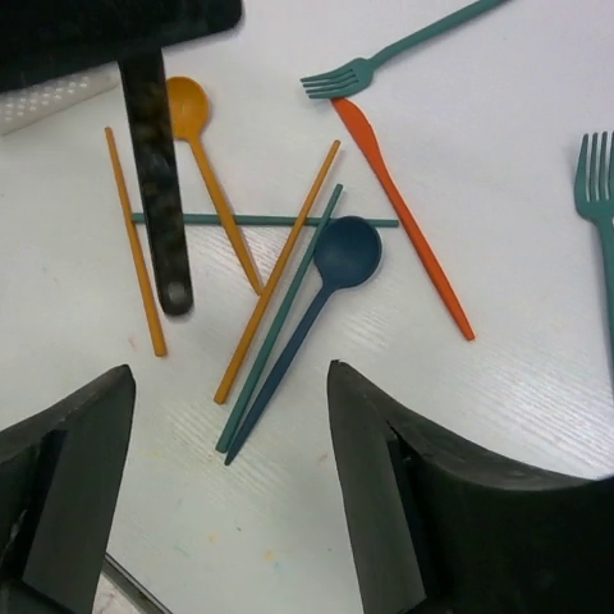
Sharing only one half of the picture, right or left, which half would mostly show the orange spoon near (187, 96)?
Left.
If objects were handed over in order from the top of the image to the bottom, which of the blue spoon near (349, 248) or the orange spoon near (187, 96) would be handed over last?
The blue spoon.
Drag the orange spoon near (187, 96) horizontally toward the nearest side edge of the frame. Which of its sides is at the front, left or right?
Left.
